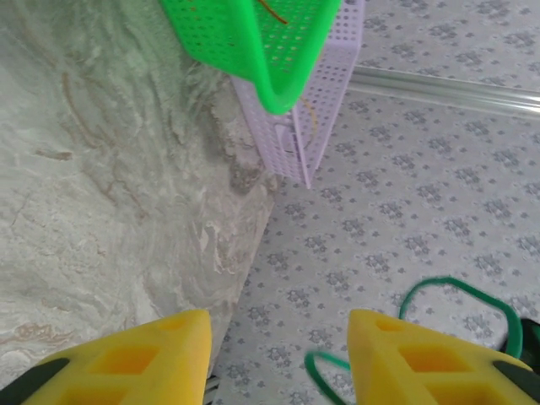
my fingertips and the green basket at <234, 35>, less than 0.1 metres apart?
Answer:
no
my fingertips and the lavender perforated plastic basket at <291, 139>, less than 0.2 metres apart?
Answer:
no
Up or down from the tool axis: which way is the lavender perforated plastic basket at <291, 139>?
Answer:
down
